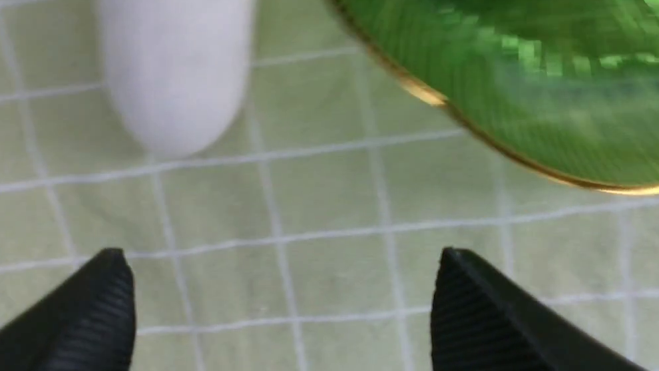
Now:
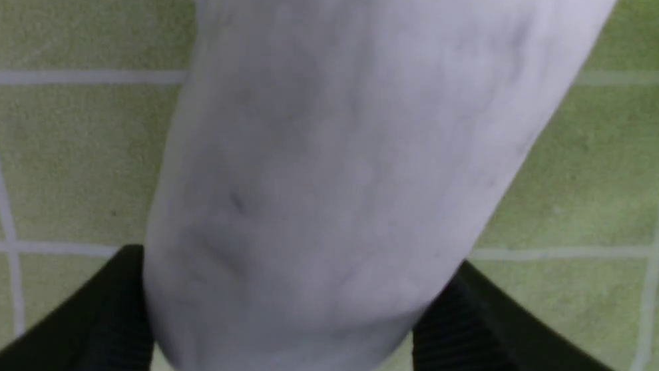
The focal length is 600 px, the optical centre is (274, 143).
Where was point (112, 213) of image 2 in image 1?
[82, 59]
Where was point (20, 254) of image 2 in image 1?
[37, 92]
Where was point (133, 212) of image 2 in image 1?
[93, 57]
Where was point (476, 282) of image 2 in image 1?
on the gripper
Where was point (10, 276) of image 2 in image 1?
[33, 107]
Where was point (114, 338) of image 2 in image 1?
on the gripper
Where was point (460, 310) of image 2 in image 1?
on the gripper
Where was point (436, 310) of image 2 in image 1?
on the gripper
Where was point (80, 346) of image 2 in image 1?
on the gripper
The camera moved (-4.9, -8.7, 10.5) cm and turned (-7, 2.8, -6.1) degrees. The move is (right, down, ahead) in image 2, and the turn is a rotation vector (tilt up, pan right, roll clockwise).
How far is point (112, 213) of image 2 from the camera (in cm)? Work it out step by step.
In image 1: (82, 59)
Lens distortion: small
Corrected for the turn = (82, 59) rotated by (7, -2.8, 6.1) degrees = (58, -42)
Disparity in y = -42 - 213 = -255 px
Pixels from centre = -42 - 143 = -185 px
Depth = (focal length * move down - pixels from centre * move ahead) / disparity = (600 * (-8.7) - (-185) * 10.5) / (-255) = (-5220 - (-1942.5)) / (-255) = -3277.5 / (-255) = 12.9 cm
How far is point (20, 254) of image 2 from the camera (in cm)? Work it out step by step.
In image 1: (37, 92)
Lens distortion: small
Corrected for the turn = (37, 92) rotated by (7, -2.8, 6.1) degrees = (8, -13)
Disparity in y = -13 - 254 = -267 px
Pixels from centre = -13 - 143 = -156 px
Depth = (focal length * move down - pixels from centre * move ahead) / disparity = (600 * (-8.7) - (-156) * 10.5) / (-267) = (-5220 - (-1638)) / (-267) = -3582 / (-267) = 13.4 cm
